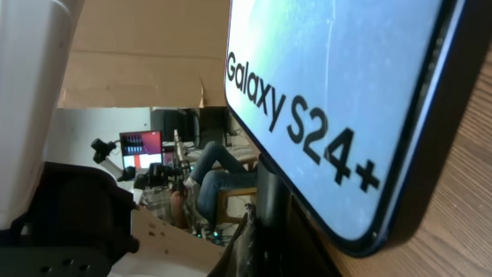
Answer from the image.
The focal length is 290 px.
To touch the phone at (359, 36), the robot must shift its gripper 0.012 meters right, 0.064 meters up and 0.028 meters back.
